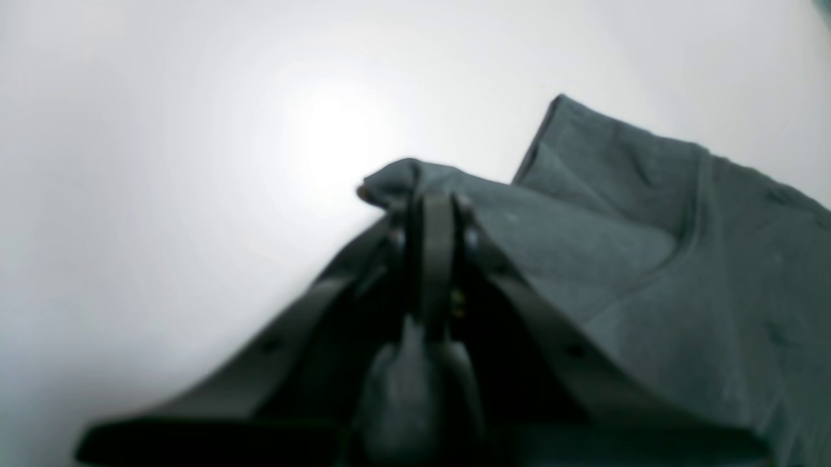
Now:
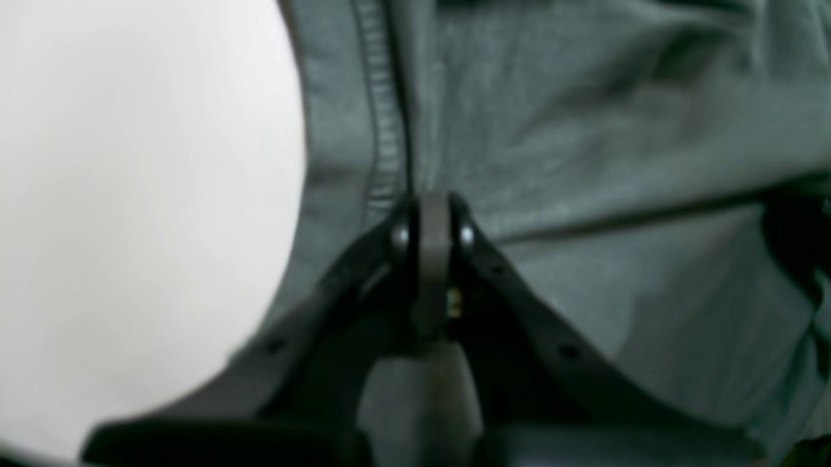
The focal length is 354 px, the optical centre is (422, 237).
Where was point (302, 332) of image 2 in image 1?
on the gripper
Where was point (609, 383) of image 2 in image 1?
on the gripper
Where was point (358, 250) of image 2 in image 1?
on the gripper
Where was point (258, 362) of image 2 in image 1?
on the gripper
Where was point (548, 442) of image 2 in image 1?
on the gripper
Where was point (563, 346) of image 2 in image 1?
on the gripper
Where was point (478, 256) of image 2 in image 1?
on the gripper
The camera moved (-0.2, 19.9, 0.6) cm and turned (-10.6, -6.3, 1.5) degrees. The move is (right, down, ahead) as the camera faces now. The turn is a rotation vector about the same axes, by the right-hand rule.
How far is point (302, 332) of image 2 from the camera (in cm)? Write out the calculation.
In image 1: it moves with the camera, so can't triangulate
Depth ≈ 6.7 cm
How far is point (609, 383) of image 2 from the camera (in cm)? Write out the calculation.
In image 1: it moves with the camera, so can't triangulate
Depth ≈ 5.8 cm
